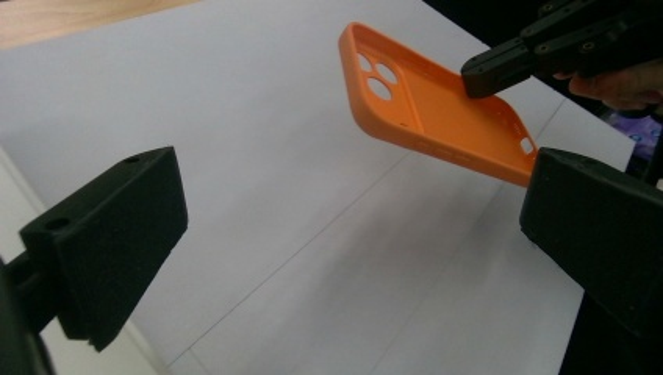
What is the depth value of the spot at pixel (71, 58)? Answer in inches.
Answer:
It's about 11.8 inches away.
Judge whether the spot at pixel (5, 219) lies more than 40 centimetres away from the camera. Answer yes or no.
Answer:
no
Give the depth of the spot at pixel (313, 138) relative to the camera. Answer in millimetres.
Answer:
322 millimetres or so.
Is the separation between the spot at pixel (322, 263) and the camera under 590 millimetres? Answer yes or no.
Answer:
yes
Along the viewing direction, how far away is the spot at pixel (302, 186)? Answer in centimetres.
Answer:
That's 28.8 centimetres.
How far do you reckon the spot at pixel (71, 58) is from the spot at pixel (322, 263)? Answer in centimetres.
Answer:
Looks like 28.7 centimetres.
